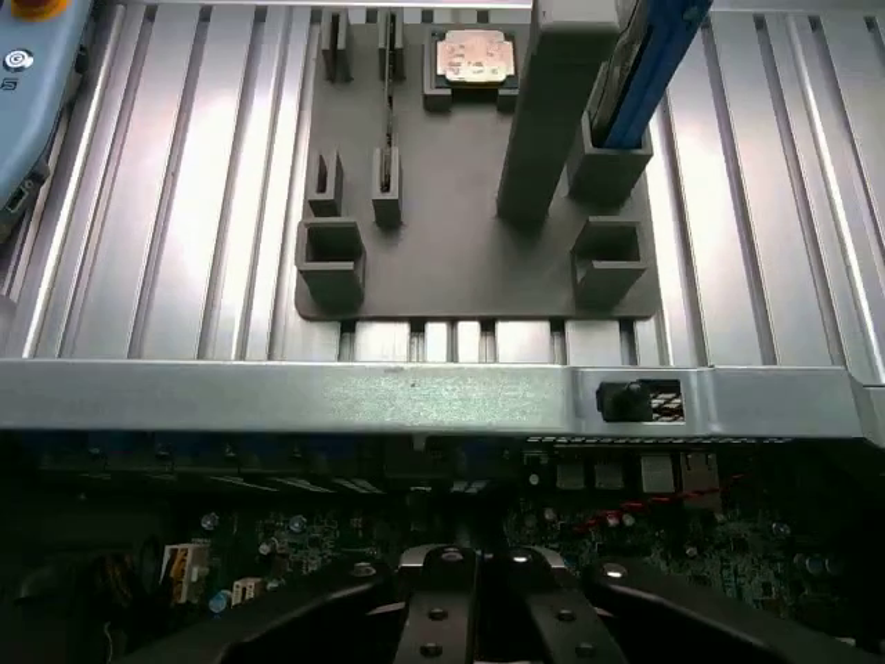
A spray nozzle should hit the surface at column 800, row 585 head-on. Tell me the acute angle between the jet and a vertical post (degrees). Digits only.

2

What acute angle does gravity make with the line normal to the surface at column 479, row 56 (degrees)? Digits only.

3

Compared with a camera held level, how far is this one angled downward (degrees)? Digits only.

69

